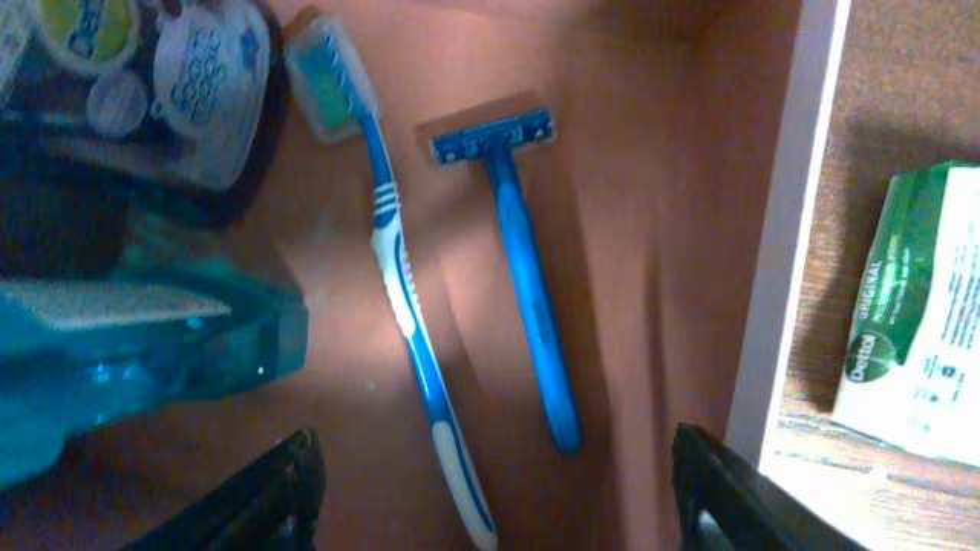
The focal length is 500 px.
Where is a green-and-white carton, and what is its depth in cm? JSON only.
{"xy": [919, 329], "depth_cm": 14.9}
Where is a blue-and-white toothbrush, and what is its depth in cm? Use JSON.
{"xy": [401, 300], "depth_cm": 17.4}
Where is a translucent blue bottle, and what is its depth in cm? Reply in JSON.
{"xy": [140, 361], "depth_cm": 10.2}
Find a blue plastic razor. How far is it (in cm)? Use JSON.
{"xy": [524, 300], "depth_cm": 17.4}
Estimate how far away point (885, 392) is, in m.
0.15
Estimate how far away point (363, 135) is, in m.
0.18
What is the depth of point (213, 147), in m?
0.14
